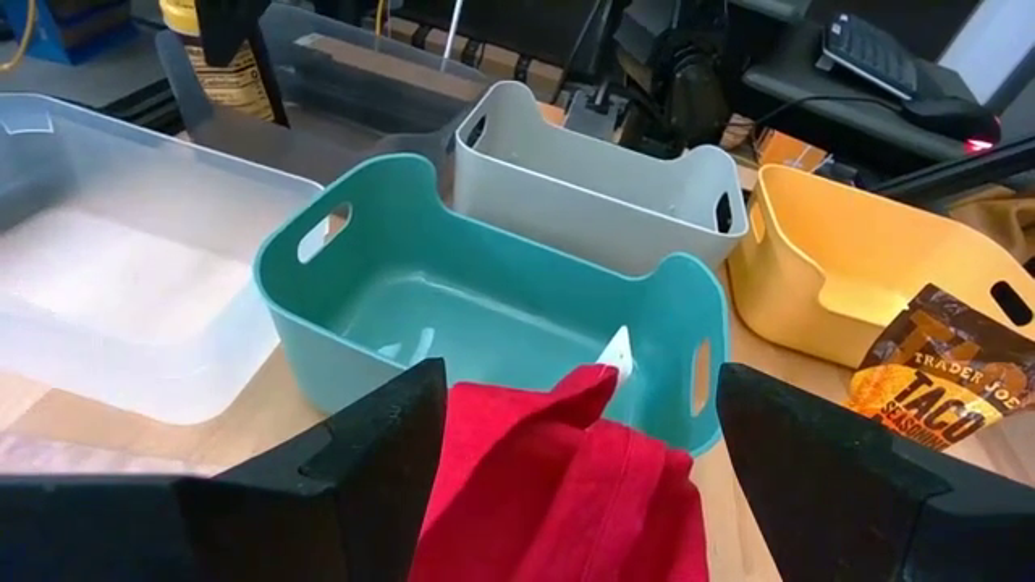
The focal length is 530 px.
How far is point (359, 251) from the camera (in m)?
0.298
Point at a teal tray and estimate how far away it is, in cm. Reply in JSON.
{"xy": [484, 307], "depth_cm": 33.1}
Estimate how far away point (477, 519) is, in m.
0.174
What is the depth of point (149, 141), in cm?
27.9
